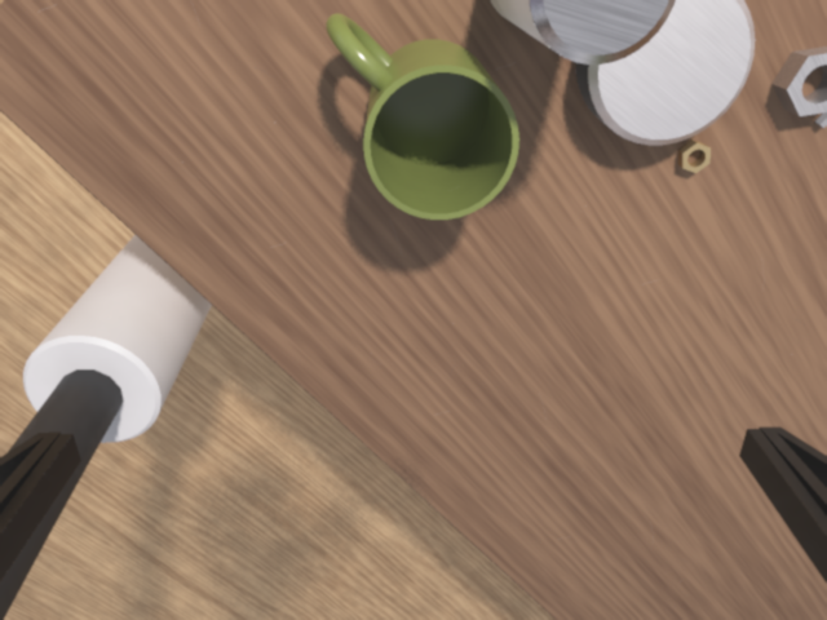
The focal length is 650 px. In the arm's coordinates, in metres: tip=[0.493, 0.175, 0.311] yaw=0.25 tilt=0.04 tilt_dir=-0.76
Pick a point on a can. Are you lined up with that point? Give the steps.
Can: pixel (675, 74)
Going straight down, the gripper lands at: (396, 88)
Gap right in the image ≈ 0.143 m
Gap up in the image ≈ 0.012 m
Image right, in the arm's axes = (cos(yaw), sin(yaw)) = (cos(0.25), sin(0.25)) = (0.969, 0.247)
Image up, in the arm's axes = (-sin(yaw), cos(yaw)) = (-0.247, 0.969)
Move = gap right × image right + gap up × image up = 0.143 × (0.969, 0.247) + 0.012 × (-0.247, 0.969) = (0.136, 0.047) m
New position = tip + move = (0.493, 0.175) + (0.136, 0.047) = (0.629, 0.222) m
Distance to move = √(0.136² + 0.047²) = 0.144 m
Lined up (within 0.02 m)? 0.144 ≥ 0.02, so no
